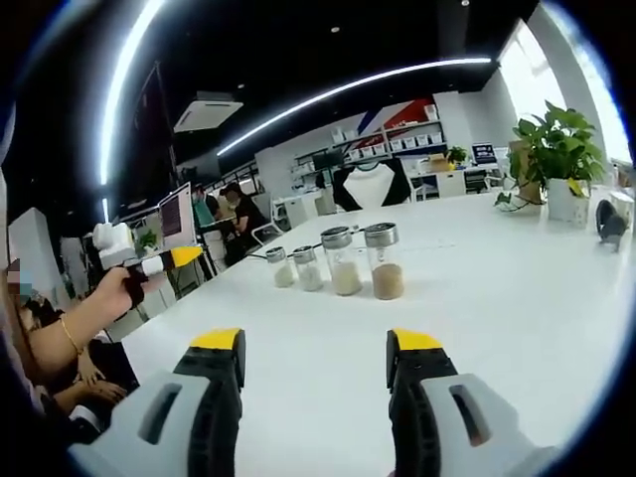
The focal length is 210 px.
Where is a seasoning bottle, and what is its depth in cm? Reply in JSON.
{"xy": [381, 236], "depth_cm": 30.6}
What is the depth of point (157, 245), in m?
2.503
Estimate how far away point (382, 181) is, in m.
1.155
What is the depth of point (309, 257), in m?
0.422
